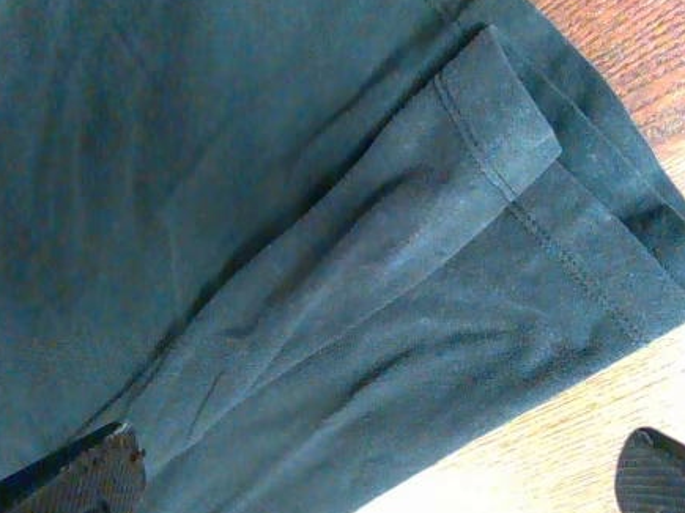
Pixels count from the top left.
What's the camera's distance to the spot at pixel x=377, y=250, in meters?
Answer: 0.220 meters from the camera.
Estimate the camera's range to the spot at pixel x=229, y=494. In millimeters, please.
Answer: Depth: 283 millimeters.
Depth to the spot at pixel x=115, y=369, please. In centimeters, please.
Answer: It's 29.9 centimeters away.
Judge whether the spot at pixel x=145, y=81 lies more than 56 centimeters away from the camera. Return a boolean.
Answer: false
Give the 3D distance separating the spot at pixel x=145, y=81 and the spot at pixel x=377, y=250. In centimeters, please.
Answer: I get 13.9 centimeters.
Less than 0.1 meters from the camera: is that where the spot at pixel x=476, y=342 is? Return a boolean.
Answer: false
